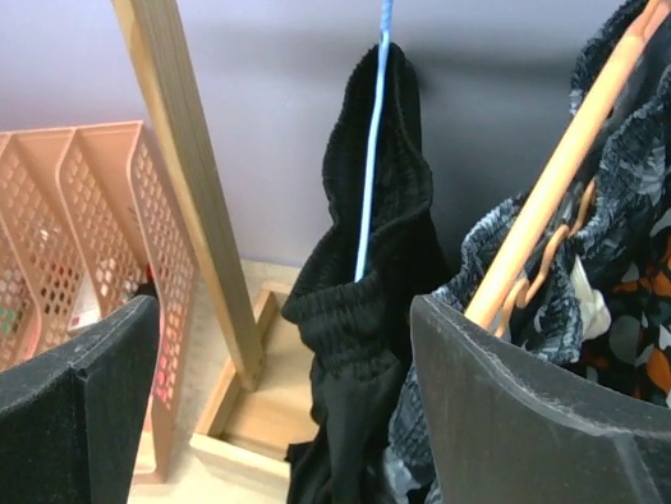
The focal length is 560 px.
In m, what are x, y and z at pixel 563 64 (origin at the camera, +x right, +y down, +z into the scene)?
(0.191, -0.158, 0.483)

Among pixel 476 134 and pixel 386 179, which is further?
pixel 476 134

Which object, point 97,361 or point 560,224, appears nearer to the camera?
point 97,361

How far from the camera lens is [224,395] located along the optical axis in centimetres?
64.3

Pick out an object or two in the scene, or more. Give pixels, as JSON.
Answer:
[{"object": "blue hanger", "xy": [381, 86]}, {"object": "orange hanger", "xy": [569, 143]}]

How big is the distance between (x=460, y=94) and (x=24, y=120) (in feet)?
1.834

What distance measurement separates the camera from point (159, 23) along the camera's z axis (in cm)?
33.6

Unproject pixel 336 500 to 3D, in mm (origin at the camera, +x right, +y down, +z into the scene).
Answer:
(0, 117, 262)

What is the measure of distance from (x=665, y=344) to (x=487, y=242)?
18.2 cm

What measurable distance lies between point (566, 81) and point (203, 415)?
1.655ft

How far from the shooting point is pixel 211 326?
0.762 m

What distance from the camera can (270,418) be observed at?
67.4cm

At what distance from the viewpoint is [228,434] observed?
66.2 cm

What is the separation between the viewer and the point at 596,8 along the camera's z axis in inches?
17.30

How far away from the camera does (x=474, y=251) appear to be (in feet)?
1.005

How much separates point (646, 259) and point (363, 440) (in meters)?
0.281

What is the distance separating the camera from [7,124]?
718 mm

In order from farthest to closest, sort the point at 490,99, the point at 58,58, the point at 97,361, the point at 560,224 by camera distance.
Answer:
the point at 58,58 > the point at 490,99 > the point at 560,224 > the point at 97,361
